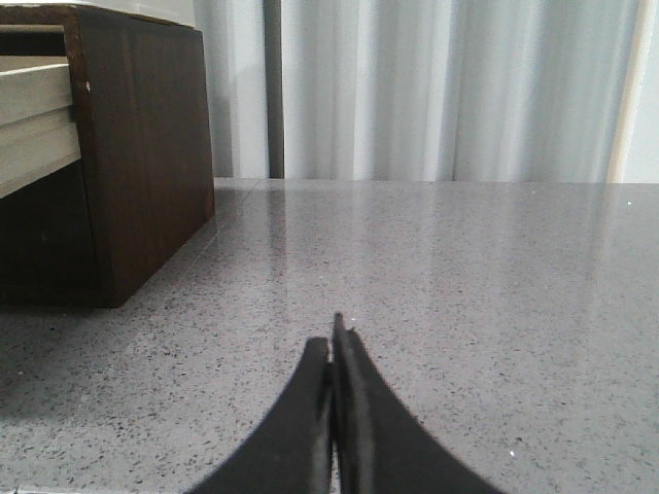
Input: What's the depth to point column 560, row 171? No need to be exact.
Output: 79 cm
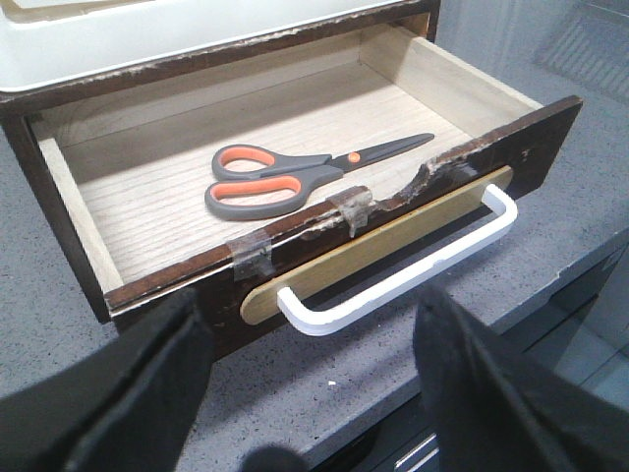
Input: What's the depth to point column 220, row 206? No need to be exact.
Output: 33 cm
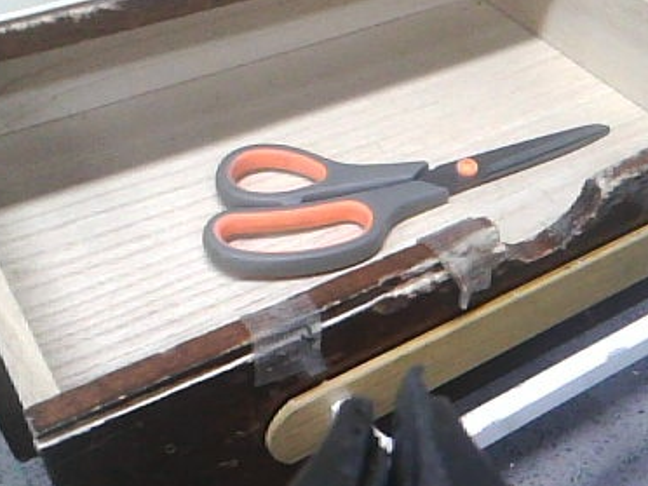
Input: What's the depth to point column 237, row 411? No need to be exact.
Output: 23 cm
